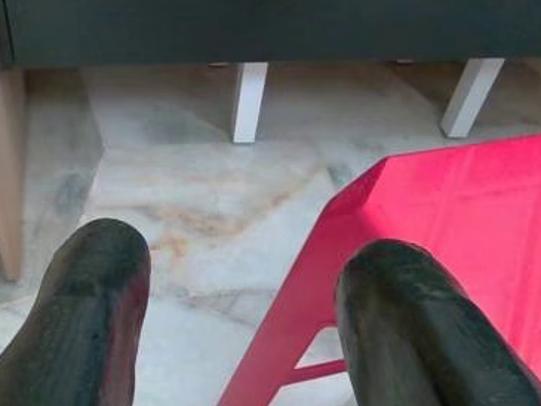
i need the depth for the spot at (478,245)
Answer in cm. No need to be exact.
=> approx. 31 cm
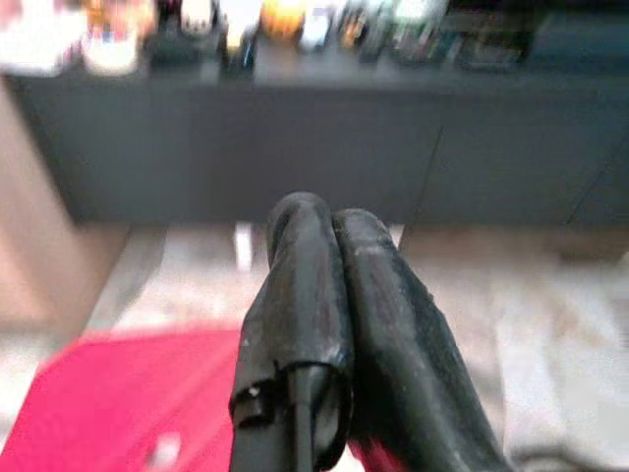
i need the depth for the spot at (36,130)
Answer in cm. No need to be exact.
=> approx. 73 cm
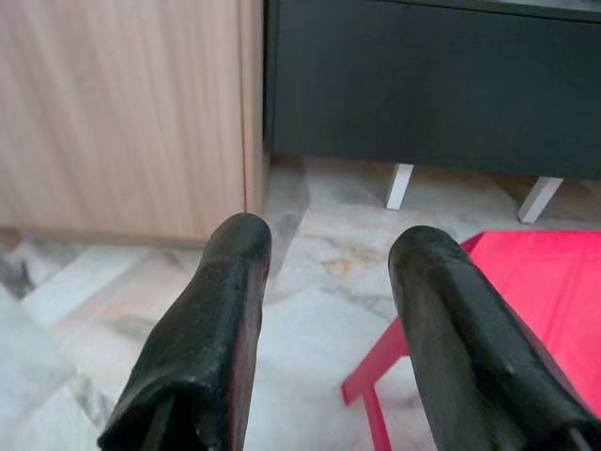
i need the depth for the spot at (304,394)
Answer in cm. No need to be exact.
=> approx. 69 cm
